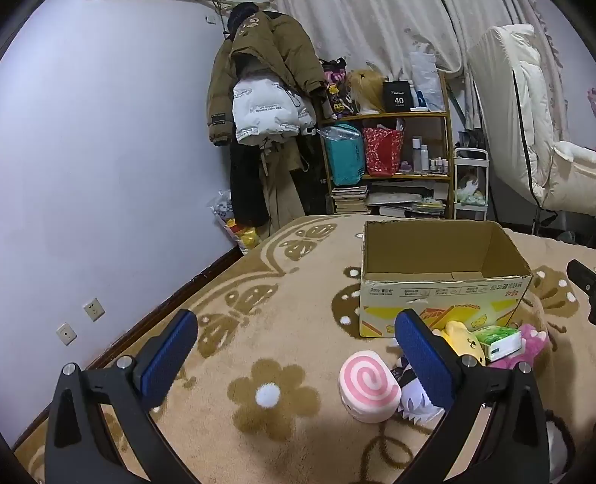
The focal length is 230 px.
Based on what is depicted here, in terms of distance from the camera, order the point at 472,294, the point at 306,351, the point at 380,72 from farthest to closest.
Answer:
the point at 380,72 > the point at 306,351 > the point at 472,294

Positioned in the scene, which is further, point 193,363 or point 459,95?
point 459,95

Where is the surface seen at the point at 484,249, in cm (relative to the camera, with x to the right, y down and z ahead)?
(33.2, 1.2, 31.7)

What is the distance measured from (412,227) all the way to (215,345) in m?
0.363

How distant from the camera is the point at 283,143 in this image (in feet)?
3.865

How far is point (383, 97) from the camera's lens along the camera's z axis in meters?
0.955

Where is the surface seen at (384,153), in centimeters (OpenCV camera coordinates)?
(43.2, -44.6, 105.7)

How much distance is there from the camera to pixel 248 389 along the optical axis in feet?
0.815

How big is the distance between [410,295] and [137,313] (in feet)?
3.961

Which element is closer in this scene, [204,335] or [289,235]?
[204,335]

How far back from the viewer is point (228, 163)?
131.8 cm

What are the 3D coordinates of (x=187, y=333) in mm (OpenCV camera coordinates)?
(-48, 40, 88)

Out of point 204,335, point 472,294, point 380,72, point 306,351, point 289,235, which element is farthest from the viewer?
point 380,72

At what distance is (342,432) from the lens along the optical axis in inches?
7.33

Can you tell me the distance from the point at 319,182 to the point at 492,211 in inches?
44.69

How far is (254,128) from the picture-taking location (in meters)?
0.862

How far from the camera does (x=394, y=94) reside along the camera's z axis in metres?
0.902

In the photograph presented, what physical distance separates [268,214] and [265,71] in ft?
2.477

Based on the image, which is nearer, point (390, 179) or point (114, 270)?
point (114, 270)

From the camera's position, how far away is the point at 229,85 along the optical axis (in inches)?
34.16

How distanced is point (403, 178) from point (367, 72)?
0.595m

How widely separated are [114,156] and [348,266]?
3.537 ft

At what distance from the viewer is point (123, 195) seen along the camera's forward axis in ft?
2.763
